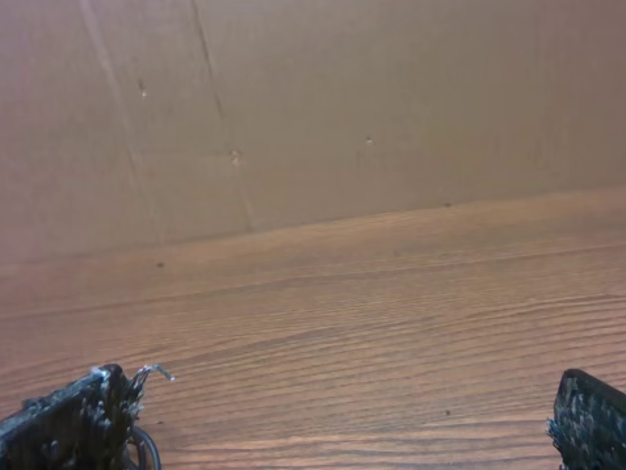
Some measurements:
[request] How far away does the surface at (211, 194) sit from the point where this was shot? Tell me briefly.
[reply] 0.643 m or so.
[request] How far away does the surface at (457, 204) sit from the point where this was shot? Tell me briefly.
[reply] 0.607 m or so.
[request] How far away does the surface at (400, 391) sit from the point where this was shot? Tell me briefly.
[reply] 0.321 m or so.
